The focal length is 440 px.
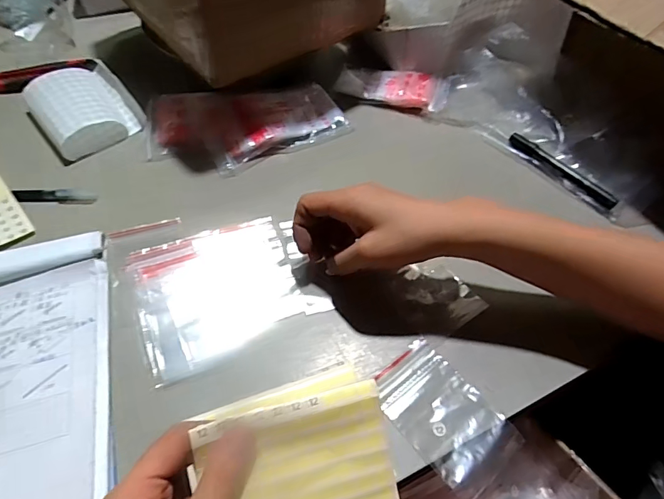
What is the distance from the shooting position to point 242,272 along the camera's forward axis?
41.5 cm

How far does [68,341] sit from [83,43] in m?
0.49

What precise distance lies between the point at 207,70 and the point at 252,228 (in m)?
0.17

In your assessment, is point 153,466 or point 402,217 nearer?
point 153,466

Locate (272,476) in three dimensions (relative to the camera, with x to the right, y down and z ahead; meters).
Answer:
(-0.038, 0.146, 0.285)

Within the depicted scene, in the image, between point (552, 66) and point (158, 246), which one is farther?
point (552, 66)

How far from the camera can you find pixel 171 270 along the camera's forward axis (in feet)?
1.35

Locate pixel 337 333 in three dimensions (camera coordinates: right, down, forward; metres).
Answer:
(0.005, 0.072, 0.382)

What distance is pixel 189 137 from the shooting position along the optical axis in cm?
50.9

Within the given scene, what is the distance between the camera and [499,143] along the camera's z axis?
531 millimetres

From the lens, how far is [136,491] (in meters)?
0.25

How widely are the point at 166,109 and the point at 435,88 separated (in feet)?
1.08

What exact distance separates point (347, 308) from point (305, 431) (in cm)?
27.4

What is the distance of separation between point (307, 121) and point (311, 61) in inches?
5.87

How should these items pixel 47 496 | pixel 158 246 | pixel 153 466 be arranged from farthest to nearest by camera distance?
pixel 158 246 > pixel 47 496 > pixel 153 466

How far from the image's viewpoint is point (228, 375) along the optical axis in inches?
14.34

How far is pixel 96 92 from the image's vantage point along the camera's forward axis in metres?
0.54

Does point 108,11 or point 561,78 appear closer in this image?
point 561,78

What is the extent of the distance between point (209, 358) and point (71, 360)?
0.11 meters

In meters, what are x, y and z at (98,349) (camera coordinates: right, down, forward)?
(-0.191, 0.082, 0.363)

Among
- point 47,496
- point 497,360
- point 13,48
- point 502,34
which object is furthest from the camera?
point 13,48

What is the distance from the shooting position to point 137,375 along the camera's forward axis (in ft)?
1.18

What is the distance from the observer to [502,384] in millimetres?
363
